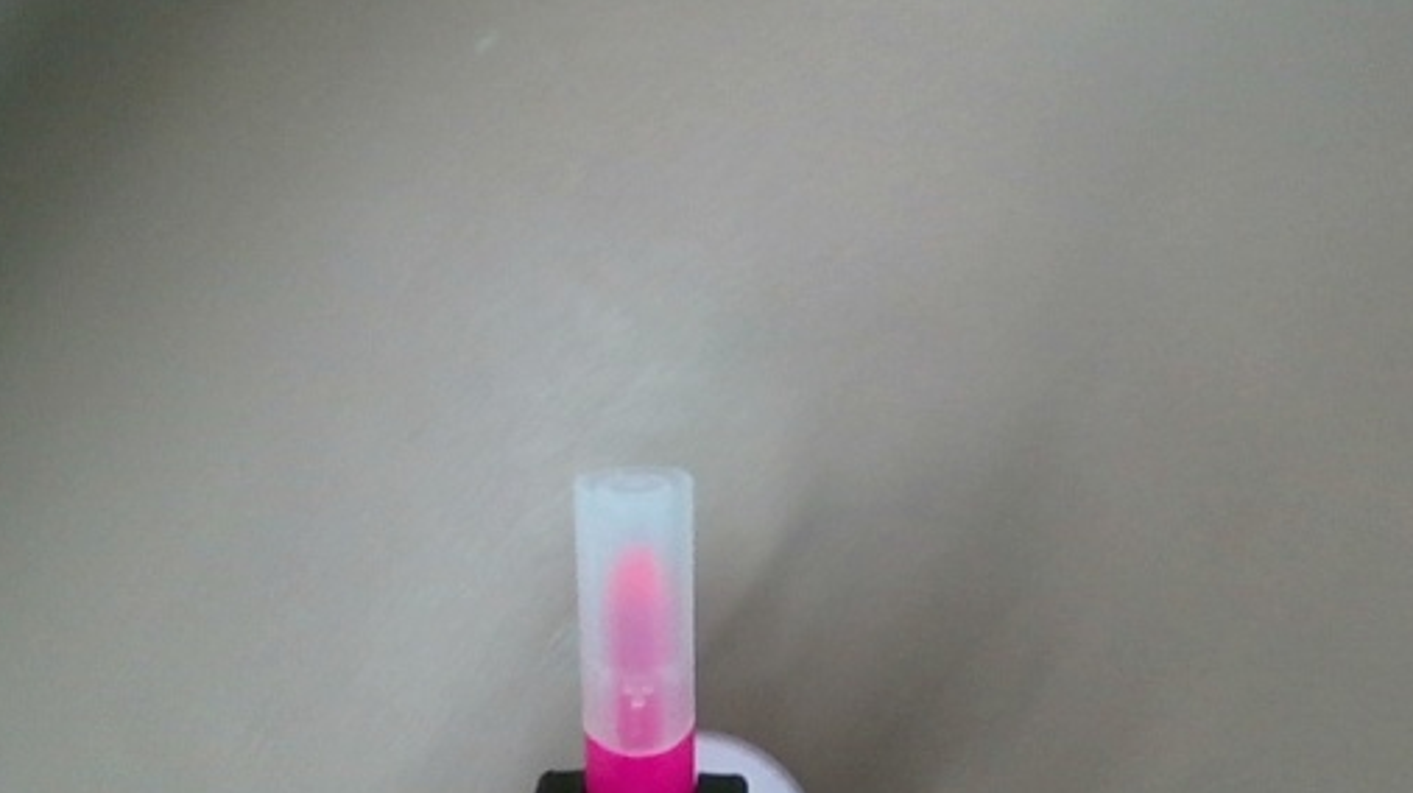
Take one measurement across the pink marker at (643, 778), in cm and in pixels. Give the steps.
Actual size ≈ 1.4 cm
Edges: (588, 779), (694, 778)
Size in pixels = √((694 − 588)² + (779 − 778)²) = 106 px
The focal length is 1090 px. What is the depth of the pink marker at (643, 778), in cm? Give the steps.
Distance from the camera = focal length × actual size / size in pixels = 1090 × 1.4 / 106 = 14.4 cm
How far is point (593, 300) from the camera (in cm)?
33.5
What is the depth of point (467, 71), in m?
0.340
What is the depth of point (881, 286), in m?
0.340
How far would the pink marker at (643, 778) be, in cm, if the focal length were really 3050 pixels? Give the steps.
Distance from the camera = focal length × actual size / size in pixels = 3050 × 1.4 / 106 = 40.3 cm
